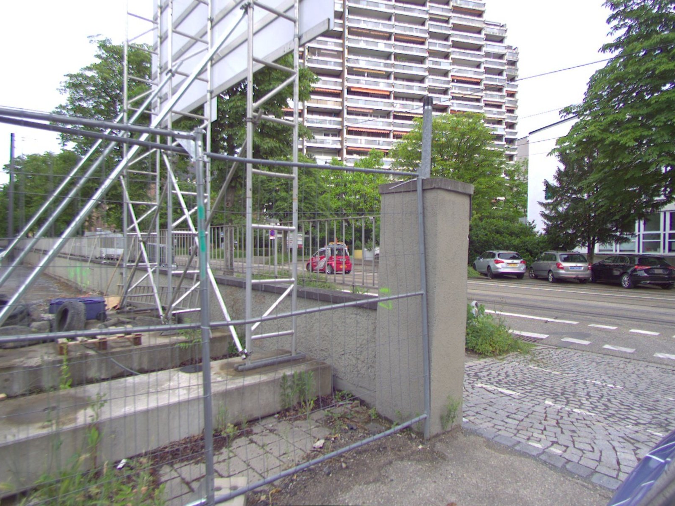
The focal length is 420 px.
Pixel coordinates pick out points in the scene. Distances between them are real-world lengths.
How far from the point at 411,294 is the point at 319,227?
9733 millimetres

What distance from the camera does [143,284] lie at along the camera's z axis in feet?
27.1

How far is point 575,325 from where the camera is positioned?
359 inches

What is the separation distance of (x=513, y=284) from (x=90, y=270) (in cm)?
1637

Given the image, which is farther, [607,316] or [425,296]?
[425,296]

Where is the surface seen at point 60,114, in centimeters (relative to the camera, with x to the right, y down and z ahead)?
(-120, -58, 177)

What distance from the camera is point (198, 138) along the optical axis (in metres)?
2.15

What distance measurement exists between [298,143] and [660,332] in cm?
835

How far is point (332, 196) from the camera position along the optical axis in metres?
54.1

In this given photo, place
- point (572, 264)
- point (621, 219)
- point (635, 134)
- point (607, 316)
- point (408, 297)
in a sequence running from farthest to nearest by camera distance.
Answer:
point (621, 219)
point (572, 264)
point (635, 134)
point (408, 297)
point (607, 316)

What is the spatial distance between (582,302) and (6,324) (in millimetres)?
13422

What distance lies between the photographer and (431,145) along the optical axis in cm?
352

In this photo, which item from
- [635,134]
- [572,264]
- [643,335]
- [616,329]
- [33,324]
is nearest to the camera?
[33,324]

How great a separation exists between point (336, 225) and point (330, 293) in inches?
27.0

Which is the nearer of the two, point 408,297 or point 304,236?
point 304,236

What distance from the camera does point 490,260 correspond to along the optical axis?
23372 millimetres

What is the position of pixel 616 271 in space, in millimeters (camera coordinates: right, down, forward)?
(12774, 811, 19734)

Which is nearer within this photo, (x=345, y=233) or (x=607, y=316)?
(x=345, y=233)

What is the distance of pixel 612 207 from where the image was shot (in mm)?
25356

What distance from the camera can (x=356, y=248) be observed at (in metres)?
4.18

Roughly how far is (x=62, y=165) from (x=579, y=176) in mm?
27689

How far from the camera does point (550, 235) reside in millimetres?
25895

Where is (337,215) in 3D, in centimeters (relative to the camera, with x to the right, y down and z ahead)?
(0, -37, 430)
